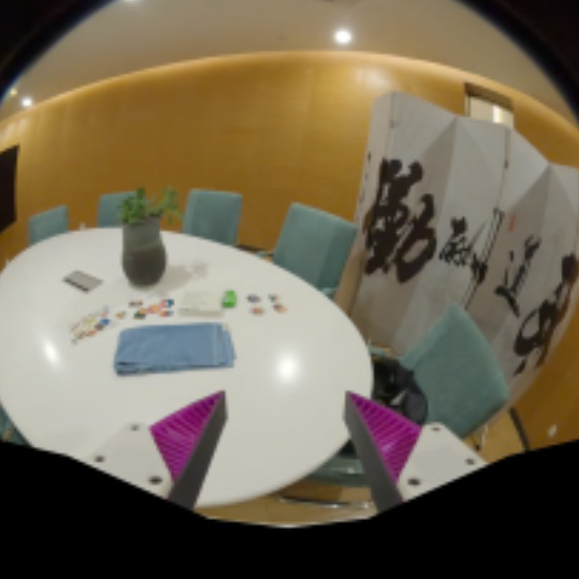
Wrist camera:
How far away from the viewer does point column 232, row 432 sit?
485 millimeters
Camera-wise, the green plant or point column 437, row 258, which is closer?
The green plant
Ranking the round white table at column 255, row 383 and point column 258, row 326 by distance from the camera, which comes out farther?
Point column 258, row 326
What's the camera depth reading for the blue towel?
650 millimeters
